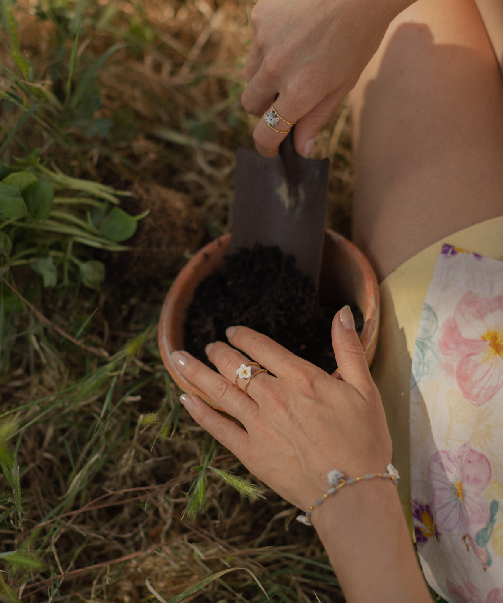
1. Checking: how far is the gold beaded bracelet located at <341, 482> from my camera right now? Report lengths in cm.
27.8 cm.
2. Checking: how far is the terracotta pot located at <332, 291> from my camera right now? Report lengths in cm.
40.0 cm.
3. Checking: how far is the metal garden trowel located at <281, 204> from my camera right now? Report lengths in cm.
39.1 cm.
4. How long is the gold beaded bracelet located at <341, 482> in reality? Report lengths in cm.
5.5 cm.
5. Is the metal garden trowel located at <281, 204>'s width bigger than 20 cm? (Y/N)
N.
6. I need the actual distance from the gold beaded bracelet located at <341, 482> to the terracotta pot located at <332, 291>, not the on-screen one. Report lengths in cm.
15.9 cm.
